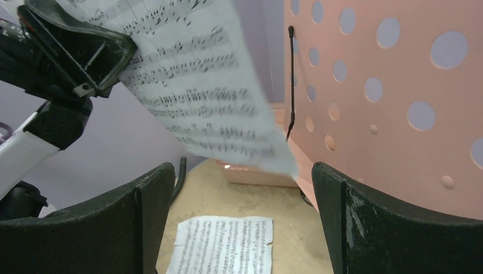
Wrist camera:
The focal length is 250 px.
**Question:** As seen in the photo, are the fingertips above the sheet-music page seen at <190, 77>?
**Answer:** no

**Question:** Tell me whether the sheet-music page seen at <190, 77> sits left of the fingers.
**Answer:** yes

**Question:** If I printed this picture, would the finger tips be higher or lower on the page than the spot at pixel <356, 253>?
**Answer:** higher

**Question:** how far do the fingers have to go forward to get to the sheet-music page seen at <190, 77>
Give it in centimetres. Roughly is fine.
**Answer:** 9

